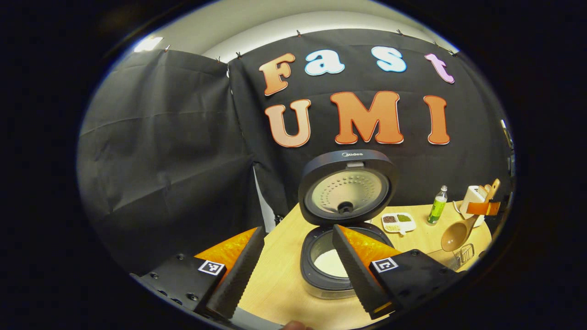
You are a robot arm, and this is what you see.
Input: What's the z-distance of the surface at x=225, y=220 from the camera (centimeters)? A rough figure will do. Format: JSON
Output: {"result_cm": 83}
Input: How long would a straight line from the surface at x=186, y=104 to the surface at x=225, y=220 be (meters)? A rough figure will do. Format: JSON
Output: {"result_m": 0.85}
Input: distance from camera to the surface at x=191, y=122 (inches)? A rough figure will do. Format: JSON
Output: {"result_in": 25}
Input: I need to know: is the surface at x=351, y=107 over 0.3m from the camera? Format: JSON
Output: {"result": true}
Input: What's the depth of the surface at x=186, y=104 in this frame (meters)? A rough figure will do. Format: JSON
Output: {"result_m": 0.59}
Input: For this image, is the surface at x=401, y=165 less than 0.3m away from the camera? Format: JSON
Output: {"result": false}
